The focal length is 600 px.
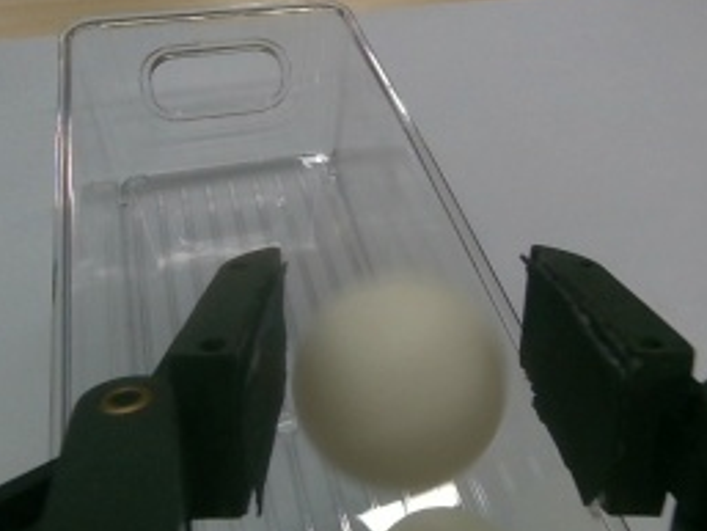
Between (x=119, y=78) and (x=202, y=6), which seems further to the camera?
(x=202, y=6)

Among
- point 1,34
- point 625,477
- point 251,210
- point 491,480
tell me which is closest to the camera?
point 625,477

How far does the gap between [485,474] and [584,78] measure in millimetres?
236

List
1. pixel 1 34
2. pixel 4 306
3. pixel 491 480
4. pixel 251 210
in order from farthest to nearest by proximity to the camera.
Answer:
1. pixel 1 34
2. pixel 251 210
3. pixel 4 306
4. pixel 491 480

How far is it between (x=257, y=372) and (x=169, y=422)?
1.5cm

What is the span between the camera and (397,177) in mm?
269

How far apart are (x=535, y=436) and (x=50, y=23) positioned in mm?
361

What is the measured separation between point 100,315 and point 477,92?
0.214m

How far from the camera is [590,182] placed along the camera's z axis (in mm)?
278

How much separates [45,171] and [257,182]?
9.2 centimetres

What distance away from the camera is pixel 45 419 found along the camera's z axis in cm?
19.2

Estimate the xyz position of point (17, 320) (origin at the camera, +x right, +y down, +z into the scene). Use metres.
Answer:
(-0.121, 0.020, 0.213)

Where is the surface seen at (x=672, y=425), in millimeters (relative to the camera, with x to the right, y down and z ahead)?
(39, 19, 72)

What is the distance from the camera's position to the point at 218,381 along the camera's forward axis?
0.072m

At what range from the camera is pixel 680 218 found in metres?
0.268

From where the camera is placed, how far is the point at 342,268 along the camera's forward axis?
236 millimetres

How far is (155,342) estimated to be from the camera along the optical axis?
20.9 centimetres

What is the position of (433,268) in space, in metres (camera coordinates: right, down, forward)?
(0.032, 0.001, 0.239)

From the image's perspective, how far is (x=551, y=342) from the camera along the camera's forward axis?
88 millimetres

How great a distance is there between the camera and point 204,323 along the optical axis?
0.260ft

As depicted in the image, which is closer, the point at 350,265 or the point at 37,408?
the point at 37,408

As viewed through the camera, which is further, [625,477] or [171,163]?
[171,163]

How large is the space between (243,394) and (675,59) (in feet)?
1.208
